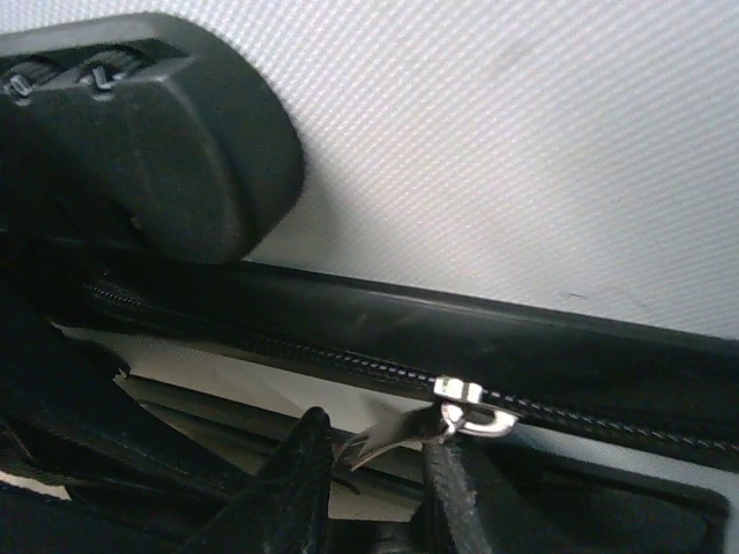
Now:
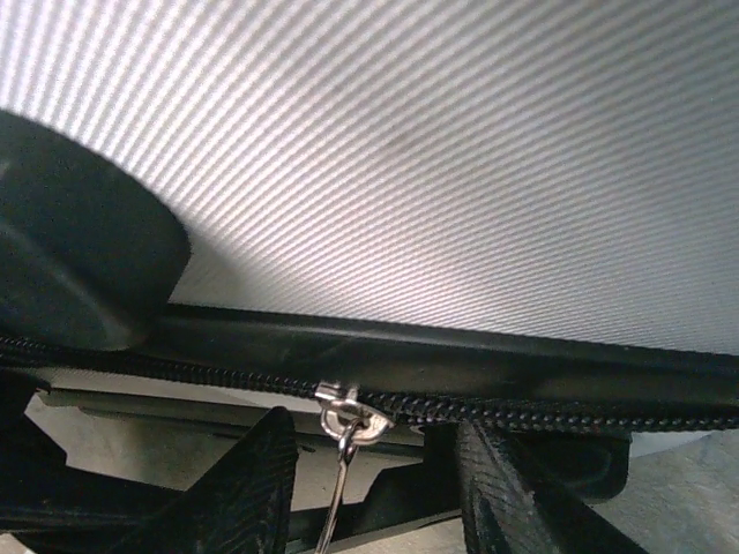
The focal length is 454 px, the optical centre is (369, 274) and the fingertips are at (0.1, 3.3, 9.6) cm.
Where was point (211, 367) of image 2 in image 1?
[283, 336]
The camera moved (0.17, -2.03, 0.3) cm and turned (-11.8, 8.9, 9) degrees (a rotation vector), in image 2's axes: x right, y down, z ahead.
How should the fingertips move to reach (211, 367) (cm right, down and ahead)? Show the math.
Same point in image 1: (283, 336)
Lens distortion: small
With the camera's turn undone = (283, 336) rotated by (11.8, -8.9, -9) degrees = (212, 262)
Parallax in y = 262 - 367 = -105 px
Pixels from centre = 262 - 274 = -12 px
Depth = (focal length · move down - pixels from centre · move ahead) / parallax = (454 · (-2.03) - (-12) · 0.3) / (-105) = (-921.62 - (-3.6)) / (-105) = -918.02 / (-105) = 8.7 cm
Right of the camera = (x - centre x) · depth / focal length = (211 - 369) · 8.7 / 454 = -3.0 cm
Down from the camera = (y - centre y) · depth / focal length = (367 - 274) · 8.7 / 454 = 1.8 cm
Offset = (right, down, depth) - fingertips = (-3.0, 1.8, 8.7) - (0.1, 3.3, 9.6) = (-3.1, -1.5, -0.9) cm
Would the fingertips close on that exact spot? maybe
